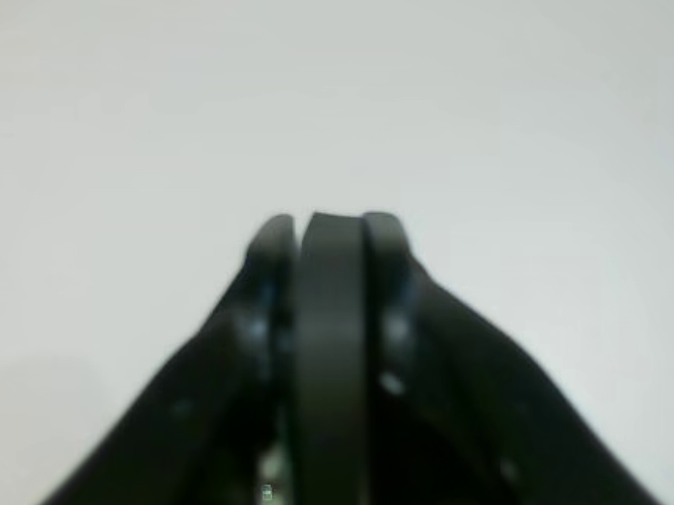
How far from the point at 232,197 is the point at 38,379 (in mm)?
62

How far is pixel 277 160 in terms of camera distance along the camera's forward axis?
215 millimetres

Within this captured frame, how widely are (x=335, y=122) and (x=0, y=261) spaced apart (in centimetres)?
8.8

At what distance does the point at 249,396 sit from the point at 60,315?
0.437 feet

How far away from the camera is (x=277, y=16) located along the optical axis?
0.23 m

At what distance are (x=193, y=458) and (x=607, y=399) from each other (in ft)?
0.44

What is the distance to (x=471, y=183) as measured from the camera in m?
0.21

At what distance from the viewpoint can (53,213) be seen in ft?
0.71

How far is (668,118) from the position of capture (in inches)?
8.14

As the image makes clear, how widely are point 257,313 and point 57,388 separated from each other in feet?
0.41

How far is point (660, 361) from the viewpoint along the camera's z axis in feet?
0.62

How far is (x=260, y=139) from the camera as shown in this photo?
0.22m

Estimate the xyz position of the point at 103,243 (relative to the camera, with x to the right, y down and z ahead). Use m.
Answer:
(-0.056, -0.002, 0.212)

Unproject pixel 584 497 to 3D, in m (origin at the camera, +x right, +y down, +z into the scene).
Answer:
(0.020, 0.020, 0.067)

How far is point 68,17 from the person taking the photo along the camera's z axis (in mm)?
233

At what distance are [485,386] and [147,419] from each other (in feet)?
0.10

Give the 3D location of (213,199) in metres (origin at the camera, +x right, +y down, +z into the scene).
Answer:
(-0.030, -0.012, 0.213)

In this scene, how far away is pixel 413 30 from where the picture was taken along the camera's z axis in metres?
0.22
